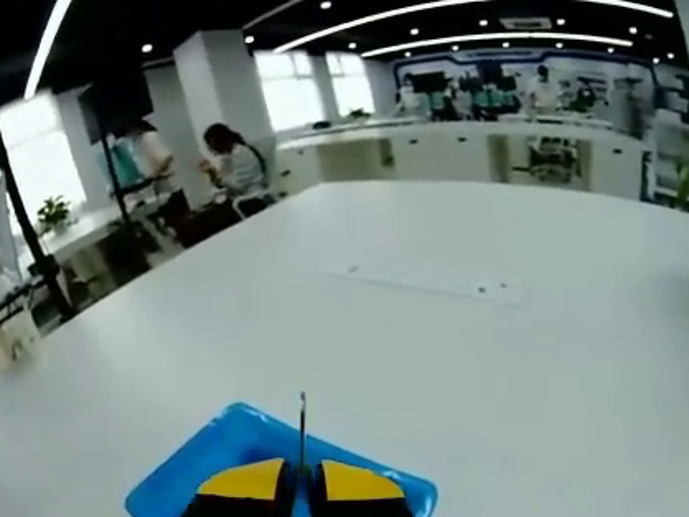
Query: Is the spot at pixel (398, 140) less than 600 cm out from the lens? Yes or no?
Result: Yes
Query: Is the container near (178, 479) nearer the camera than the spot at pixel (426, 336), or is it the reverse?
Result: container near (178, 479)
Query: How far does the camera sit from the spot at pixel (46, 214)? I need it in centimetres. Leave out the unit.
Result: 208.9
Query: I'd like the distance from the camera to the spot at pixel (89, 109). I need it in centimetres. Leave out the unit.
Result: 140.2
Query: How far does the camera sit from the spot at pixel (28, 410)? I need it in centimetres. Leave out the unit.
Result: 29.7
Query: does the spot at pixel (164, 287) sit closer to the lens than the spot at pixel (274, 433) does
Yes or no?
Result: No
Query: Measure how far the container near (178, 479) and the spot at pixel (398, 140) are from each other. I need it in centimetres. Leave out the unit.
Result: 275.3
